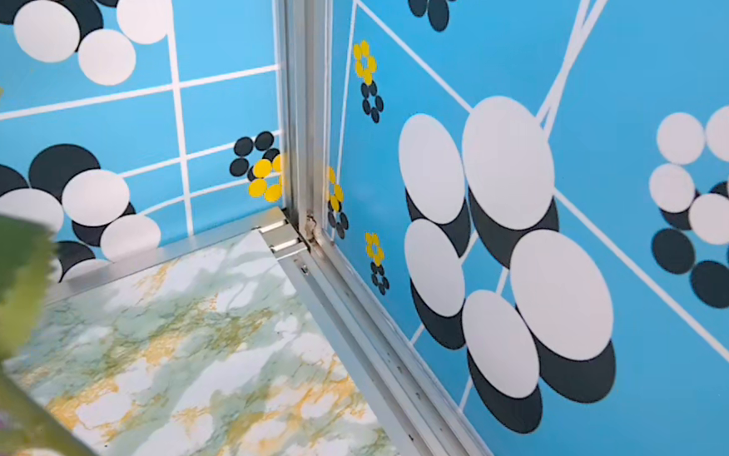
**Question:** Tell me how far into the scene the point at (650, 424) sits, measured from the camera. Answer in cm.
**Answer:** The camera is 31.6 centimeters from the point at (650, 424).

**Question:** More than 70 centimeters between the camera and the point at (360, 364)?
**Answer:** no

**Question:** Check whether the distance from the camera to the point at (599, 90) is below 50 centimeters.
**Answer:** yes

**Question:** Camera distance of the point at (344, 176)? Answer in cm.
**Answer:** 55.5 centimeters.

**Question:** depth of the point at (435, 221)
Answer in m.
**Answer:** About 0.443 meters.

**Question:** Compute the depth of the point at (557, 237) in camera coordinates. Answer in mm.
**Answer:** 339 millimeters, roughly.

